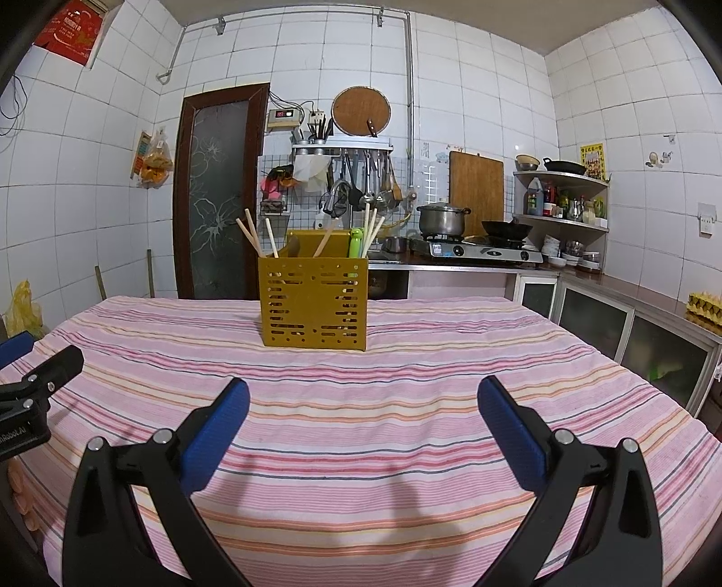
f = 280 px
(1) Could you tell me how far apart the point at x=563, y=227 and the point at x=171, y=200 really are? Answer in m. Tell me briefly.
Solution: Best guess: 2.82 metres.
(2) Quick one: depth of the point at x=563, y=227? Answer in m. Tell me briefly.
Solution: Around 1.64 metres.
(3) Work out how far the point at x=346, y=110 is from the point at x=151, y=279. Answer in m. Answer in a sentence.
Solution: It's about 1.76 metres.
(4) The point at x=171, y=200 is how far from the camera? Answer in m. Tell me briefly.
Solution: Maybe 1.48 metres.
